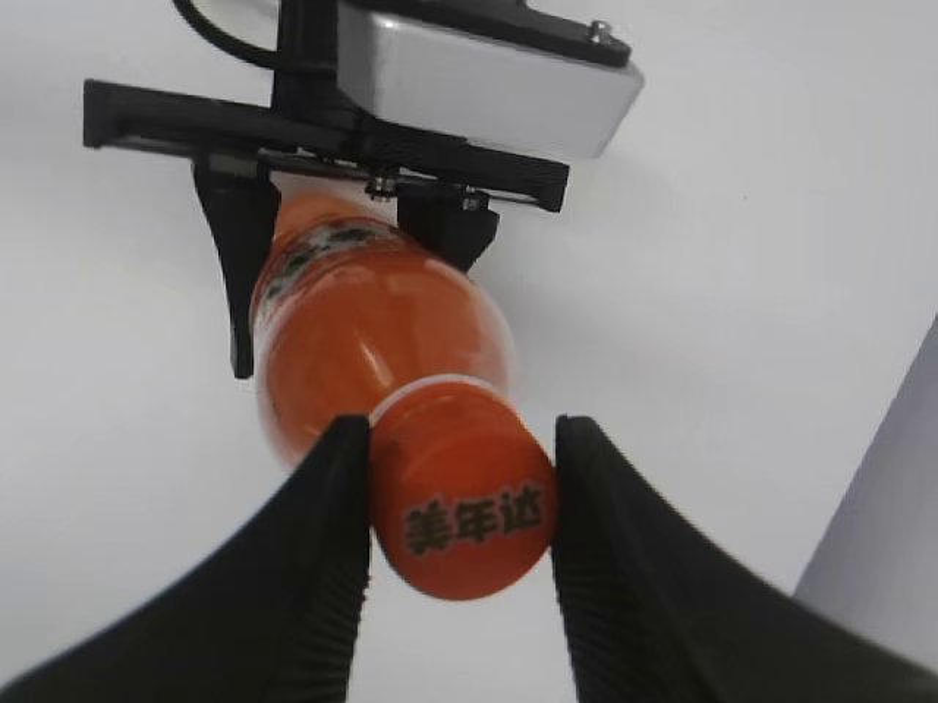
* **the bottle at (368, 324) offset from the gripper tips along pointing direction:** 3.4 cm
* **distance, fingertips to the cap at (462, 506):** 1.4 cm
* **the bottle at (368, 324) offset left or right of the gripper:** left by 1.9 cm
